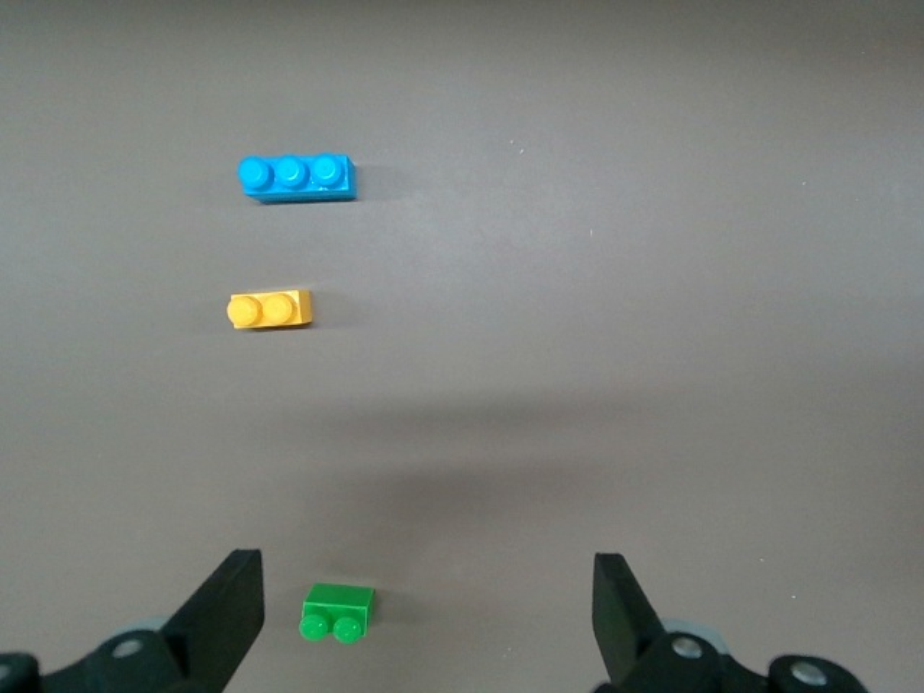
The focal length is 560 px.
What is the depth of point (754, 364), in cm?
55.4
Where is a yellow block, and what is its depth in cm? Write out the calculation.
Position in the image: (270, 309)
Edge pixels: (227, 313), (310, 307)
Size in the image = √((310 − 227)² + (313 − 307)²) = 83 px
True size ≈ 7.3 cm
Distance = focal length × true size / size in the image = 560 × 7.3 / 83 = 49.3 cm
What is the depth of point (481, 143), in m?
0.531
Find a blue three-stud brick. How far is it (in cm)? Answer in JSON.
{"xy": [296, 176], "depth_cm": 48.4}
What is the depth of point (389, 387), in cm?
55.2
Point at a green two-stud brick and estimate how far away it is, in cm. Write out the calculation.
Position in the image: (338, 612)
Edge pixels: (302, 610), (369, 616)
Size in the image = √((369 − 302)² + (616 − 610)²) = 67 px
True size ≈ 6.5 cm
Distance = focal length × true size / size in the image = 560 × 6.5 / 67 = 54.3 cm
